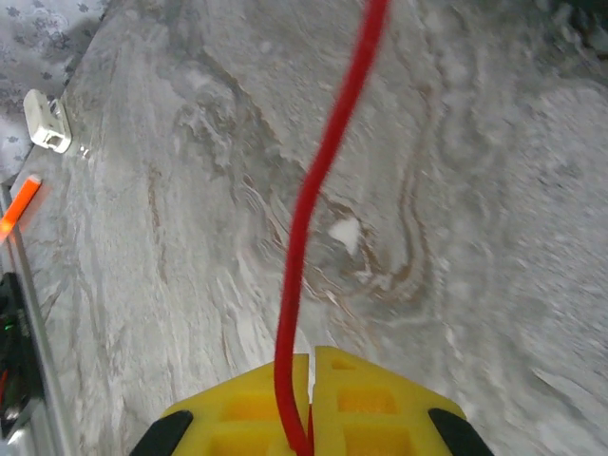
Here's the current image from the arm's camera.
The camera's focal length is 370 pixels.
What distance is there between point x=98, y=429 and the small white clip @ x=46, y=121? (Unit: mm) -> 373
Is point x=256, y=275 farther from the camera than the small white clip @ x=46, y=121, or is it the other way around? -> small white clip @ x=46, y=121
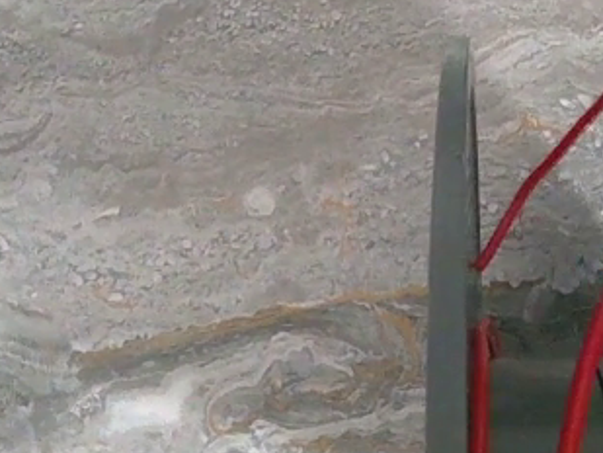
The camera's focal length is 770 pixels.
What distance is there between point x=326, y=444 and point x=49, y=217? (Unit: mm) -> 124
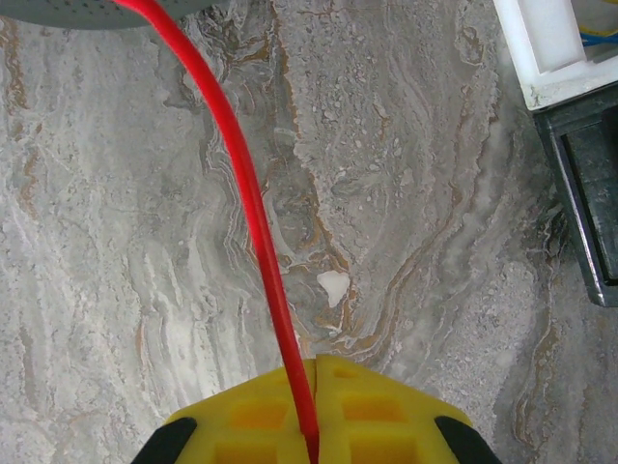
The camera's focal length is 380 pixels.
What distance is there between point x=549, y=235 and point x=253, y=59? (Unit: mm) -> 211
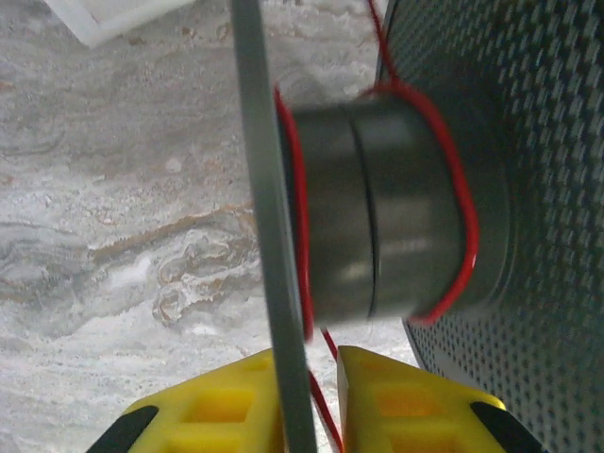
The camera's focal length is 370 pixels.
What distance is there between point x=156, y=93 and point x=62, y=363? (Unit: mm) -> 209
